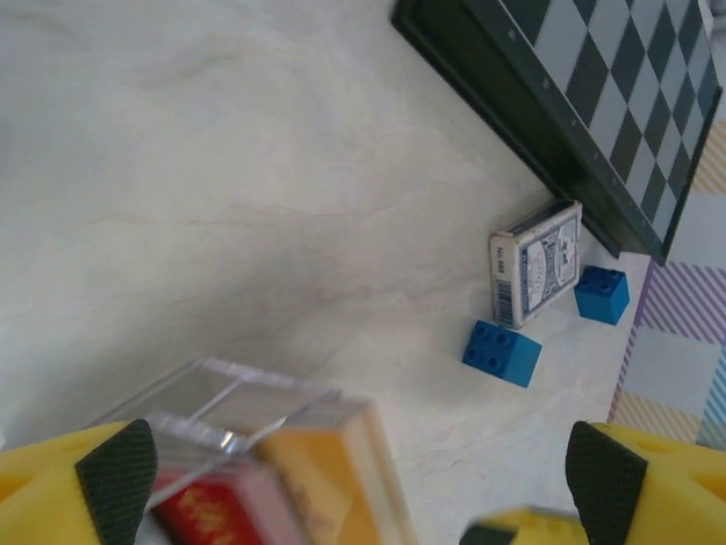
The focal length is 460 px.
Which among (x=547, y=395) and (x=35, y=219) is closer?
(x=35, y=219)

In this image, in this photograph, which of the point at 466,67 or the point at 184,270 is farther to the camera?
the point at 466,67

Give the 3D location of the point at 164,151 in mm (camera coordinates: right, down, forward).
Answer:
(-71, -43, 161)

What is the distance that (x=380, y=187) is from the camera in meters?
0.231

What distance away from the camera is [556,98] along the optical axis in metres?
0.247

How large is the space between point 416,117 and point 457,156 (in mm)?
41

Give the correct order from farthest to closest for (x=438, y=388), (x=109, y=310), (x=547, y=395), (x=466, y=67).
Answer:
1. (x=547, y=395)
2. (x=438, y=388)
3. (x=466, y=67)
4. (x=109, y=310)

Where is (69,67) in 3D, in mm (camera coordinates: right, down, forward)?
(-90, -63, 138)

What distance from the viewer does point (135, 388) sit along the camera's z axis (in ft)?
0.558

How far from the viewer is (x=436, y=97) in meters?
0.244

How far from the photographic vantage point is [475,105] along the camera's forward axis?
0.262 m

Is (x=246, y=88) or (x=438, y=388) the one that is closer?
(x=246, y=88)

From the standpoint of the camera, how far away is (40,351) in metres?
0.147

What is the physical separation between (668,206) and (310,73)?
1.185ft

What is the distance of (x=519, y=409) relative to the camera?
38.2 centimetres

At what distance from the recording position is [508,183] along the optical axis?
1.001 ft

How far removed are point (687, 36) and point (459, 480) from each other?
0.383 metres

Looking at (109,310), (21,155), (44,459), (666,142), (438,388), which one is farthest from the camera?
(666,142)

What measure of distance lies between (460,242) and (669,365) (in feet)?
1.461

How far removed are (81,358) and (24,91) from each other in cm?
8.7

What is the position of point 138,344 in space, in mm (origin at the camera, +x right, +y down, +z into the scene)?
(-83, 27, 168)

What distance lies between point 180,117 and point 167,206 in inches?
1.26

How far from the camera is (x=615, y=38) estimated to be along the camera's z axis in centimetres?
27.8
